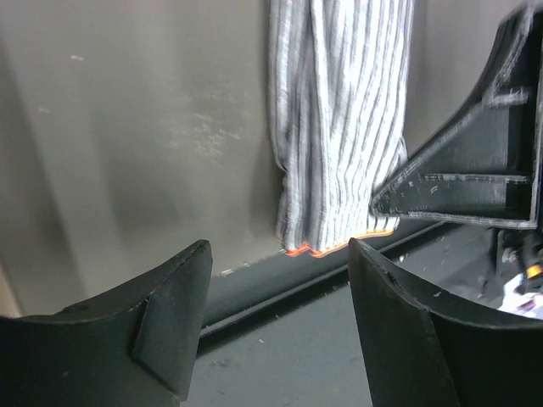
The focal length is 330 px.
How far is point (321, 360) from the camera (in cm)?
22.1
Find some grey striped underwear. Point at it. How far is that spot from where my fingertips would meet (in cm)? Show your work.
Where the fingertips would meet: pixel (277, 246), depth ≈ 14.9 cm
Grey striped underwear: pixel (338, 61), depth ≈ 15.6 cm
Ahead = object depth - fingertip depth = 15.6 - 14.9 = 0.7 cm
Right of the fingertips ≈ 2.8 cm
Down from the fingertips ≈ -8.6 cm
Distance = sqrt(ahead^2 + right^2 + down^2) = sqrt(0.7^2 + 2.8^2 + (-8.6)^2) = 9.1 cm
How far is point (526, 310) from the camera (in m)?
0.371
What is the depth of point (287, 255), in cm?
19.9
